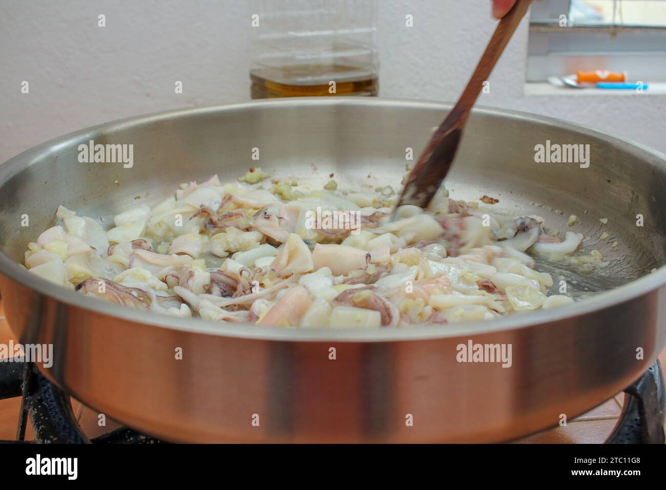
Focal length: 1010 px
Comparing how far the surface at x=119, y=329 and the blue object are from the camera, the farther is the blue object.
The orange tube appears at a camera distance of 1343 mm.
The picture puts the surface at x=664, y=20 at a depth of 1381 mm.
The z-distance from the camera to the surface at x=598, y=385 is 709 mm.
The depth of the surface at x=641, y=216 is 882 mm.
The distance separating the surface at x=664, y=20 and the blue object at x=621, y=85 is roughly 137 mm.
